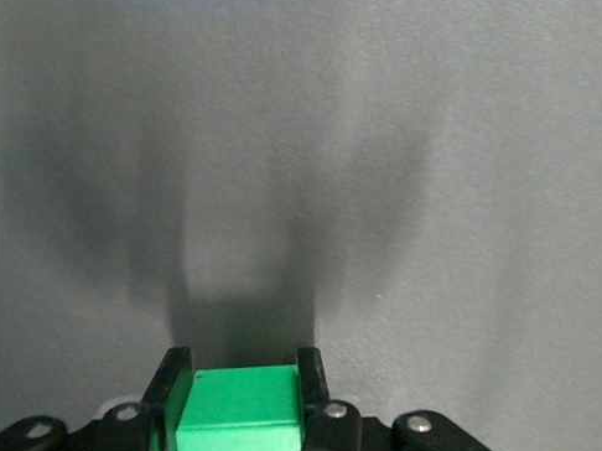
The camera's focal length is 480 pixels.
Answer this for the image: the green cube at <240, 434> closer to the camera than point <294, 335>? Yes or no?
yes
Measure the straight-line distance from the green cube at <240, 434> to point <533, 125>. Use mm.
About 127 mm.
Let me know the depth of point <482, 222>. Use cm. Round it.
Around 16 cm.
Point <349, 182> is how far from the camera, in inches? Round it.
Its depth is about 6 in.
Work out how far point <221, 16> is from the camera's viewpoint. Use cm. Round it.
I'd estimate 15 cm.
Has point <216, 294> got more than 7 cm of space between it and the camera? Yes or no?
yes
